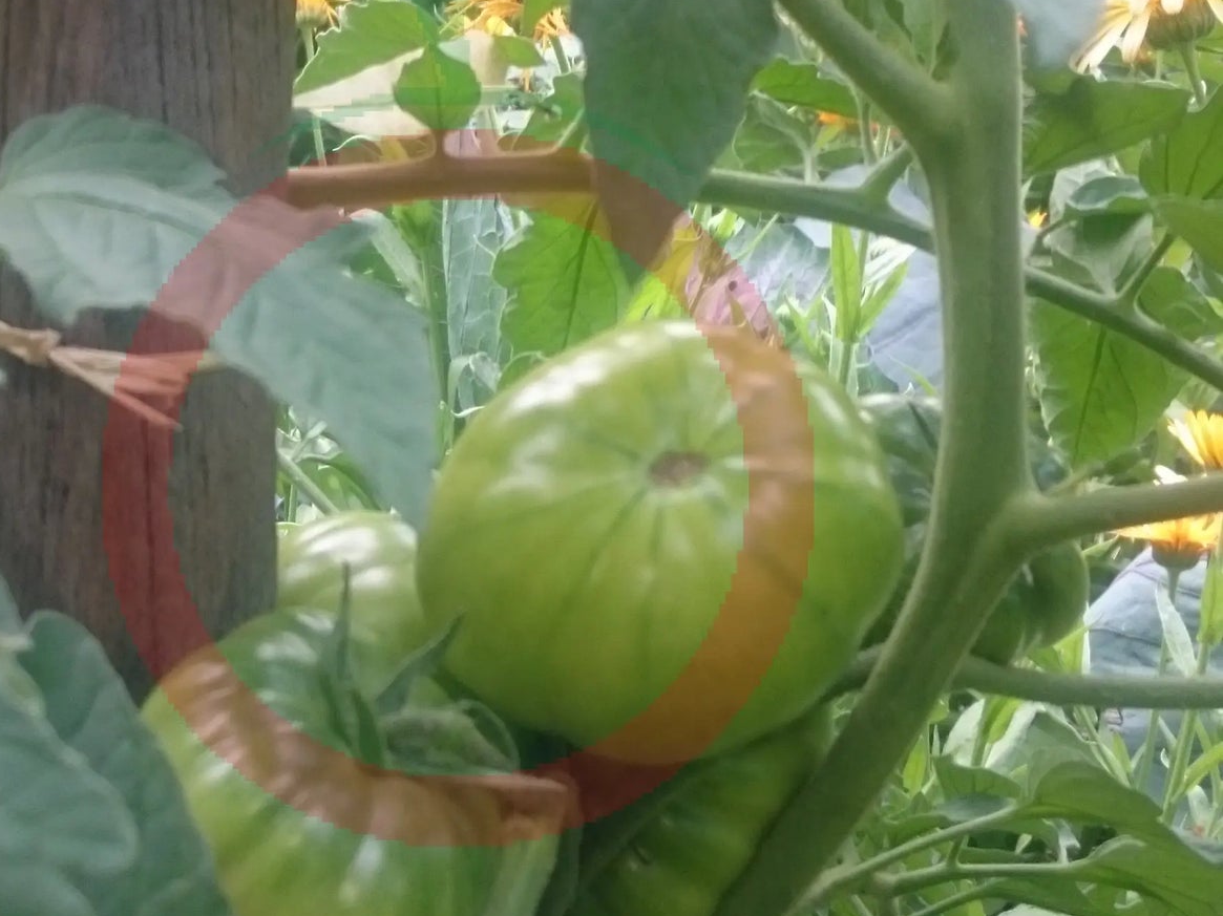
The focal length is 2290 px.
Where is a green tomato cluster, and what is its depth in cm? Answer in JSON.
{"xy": [554, 657], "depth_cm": 41.2}
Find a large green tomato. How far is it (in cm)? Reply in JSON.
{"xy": [657, 541], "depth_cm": 40.9}
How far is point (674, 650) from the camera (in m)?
0.41
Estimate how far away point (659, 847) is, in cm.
45.3
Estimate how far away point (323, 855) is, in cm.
39.7
